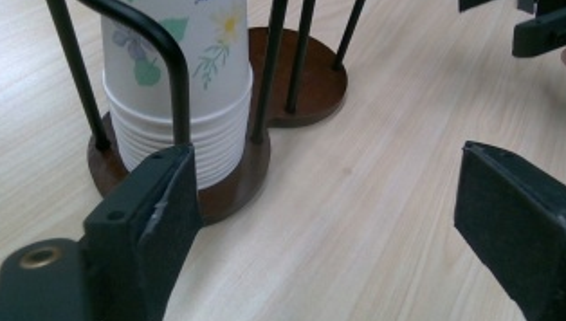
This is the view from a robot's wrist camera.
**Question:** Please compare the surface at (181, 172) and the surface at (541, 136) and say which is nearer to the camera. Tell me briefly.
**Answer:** That's the surface at (181, 172).

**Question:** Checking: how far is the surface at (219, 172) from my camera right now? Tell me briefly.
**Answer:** 21.8 cm or so.

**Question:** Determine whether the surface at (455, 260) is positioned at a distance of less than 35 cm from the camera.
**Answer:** yep

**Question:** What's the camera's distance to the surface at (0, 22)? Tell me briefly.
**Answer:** Close to 30.0 cm.

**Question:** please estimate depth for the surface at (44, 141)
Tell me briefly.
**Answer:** 23.9 cm, roughly.

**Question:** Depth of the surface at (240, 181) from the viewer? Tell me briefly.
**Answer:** About 23.0 cm from the camera.

